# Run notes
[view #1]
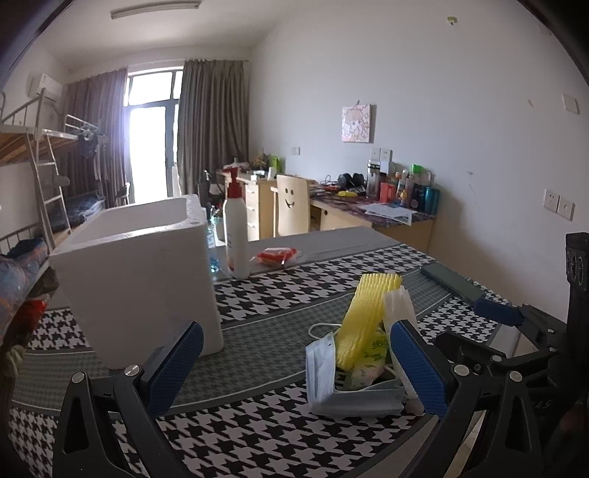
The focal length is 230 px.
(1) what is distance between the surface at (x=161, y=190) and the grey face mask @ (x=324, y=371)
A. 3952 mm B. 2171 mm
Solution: A.
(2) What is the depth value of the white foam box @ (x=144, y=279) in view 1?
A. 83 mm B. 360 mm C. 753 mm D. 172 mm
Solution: D.
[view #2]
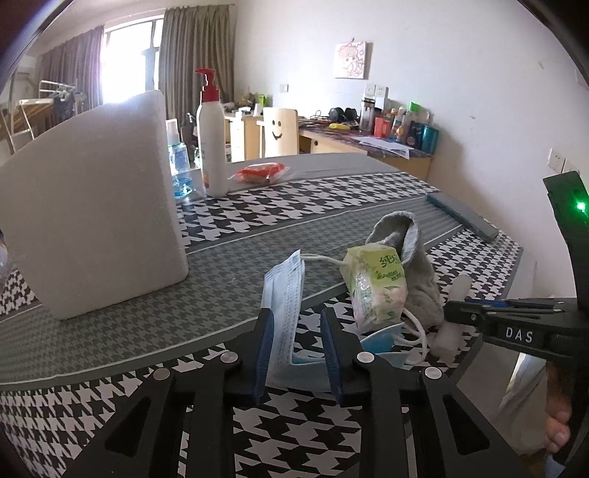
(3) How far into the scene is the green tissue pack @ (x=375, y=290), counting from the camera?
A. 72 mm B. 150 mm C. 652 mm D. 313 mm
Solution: B.
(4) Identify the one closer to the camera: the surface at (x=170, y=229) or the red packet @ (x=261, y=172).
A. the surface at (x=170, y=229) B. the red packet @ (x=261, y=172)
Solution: A.
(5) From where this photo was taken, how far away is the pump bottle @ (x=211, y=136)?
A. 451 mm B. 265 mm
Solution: B.
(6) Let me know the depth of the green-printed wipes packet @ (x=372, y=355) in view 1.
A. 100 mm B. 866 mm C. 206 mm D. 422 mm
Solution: C.
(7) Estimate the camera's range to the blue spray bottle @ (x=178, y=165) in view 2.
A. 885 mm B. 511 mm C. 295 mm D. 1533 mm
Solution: C.
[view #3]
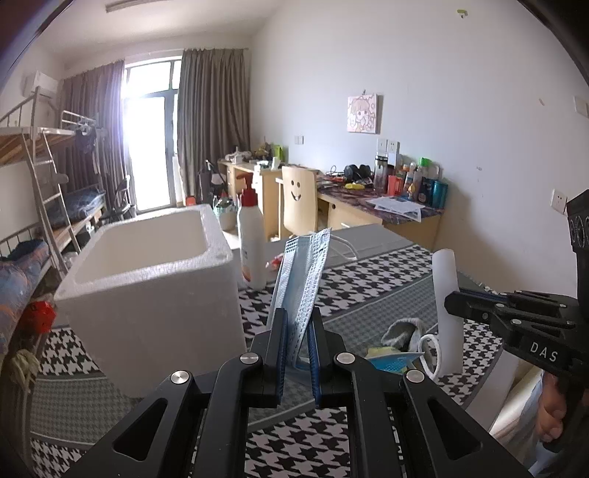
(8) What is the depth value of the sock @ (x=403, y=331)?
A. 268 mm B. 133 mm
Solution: A.
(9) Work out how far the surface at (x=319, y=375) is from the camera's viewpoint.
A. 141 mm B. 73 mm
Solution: B.
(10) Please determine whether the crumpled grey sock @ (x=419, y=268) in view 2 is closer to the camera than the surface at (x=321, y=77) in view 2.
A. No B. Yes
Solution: B.
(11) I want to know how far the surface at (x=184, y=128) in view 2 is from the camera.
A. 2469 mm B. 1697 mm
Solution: A.
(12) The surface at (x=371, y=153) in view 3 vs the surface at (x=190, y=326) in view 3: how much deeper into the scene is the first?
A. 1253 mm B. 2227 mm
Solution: A.
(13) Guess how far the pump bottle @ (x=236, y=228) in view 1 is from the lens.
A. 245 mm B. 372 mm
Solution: B.
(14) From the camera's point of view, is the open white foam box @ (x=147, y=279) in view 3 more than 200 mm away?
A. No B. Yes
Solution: A.
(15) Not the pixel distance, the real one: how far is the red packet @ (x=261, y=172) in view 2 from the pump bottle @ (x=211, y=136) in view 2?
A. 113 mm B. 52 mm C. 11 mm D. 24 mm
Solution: A.
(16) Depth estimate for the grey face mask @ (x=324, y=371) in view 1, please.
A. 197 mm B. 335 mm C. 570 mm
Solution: A.
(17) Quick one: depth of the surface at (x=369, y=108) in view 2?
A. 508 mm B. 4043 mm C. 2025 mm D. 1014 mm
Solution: D.
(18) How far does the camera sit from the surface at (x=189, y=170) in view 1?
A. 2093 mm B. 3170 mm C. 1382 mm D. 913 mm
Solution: B.
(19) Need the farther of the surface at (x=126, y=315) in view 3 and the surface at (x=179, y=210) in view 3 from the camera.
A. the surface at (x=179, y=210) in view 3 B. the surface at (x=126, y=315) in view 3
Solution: A.
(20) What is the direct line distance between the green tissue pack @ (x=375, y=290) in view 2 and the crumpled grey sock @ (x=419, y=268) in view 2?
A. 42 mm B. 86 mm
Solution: B.
